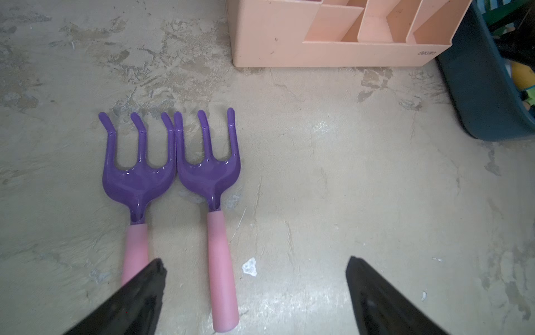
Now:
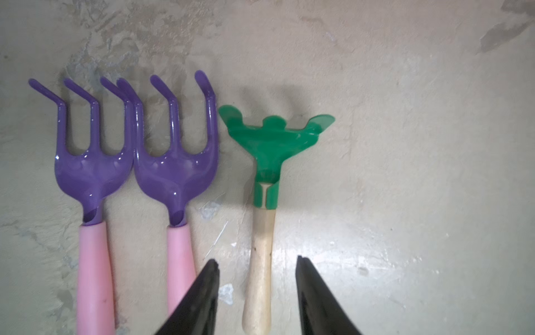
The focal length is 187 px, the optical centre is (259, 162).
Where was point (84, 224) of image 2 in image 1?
[132, 223]
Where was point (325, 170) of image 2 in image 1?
[303, 164]
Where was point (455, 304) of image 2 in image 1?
[386, 234]
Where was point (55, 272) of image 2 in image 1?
[80, 290]
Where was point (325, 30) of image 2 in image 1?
[288, 90]
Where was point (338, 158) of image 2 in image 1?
[308, 157]
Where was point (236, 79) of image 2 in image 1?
[242, 115]
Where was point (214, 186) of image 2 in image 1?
[234, 183]
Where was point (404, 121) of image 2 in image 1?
[336, 134]
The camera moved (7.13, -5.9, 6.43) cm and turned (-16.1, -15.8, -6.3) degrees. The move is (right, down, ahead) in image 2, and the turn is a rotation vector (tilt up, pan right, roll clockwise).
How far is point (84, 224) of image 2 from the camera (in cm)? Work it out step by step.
Match in image 1: (132, 223)
Lens distortion: small
Corrected for the turn = (132, 223) rotated by (16.1, 15.8, 6.3) degrees = (198, 155)
Parallax in x = 198 - 84 = 114 px
Pixels from centre = 198 - 259 = -61 px
Depth = (focal length · move right - pixels from centre · move ahead) / parallax = (187 · 7.13 - (-61) · 6.43) / 114 = (1333.31 - (-392.23)) / 114 = 1725.54 / 114 = 15.1 cm
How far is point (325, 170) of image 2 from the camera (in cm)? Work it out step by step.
Match in image 1: (303, 164)
Lens distortion: small
Corrected for the turn = (303, 164) rotated by (16.1, 15.8, 6.3) degrees = (368, 116)
Parallax in y = 116 - 170 = -54 px
Pixels from centre = 116 - 162 = -46 px
Depth = (focal length · move down - pixels from centre · move ahead) / parallax = (187 · (-5.9) - (-46) · 6.43) / (-54) = (-1103.3 - (-295.78)) / (-54) = -807.52 / (-54) = 15.0 cm
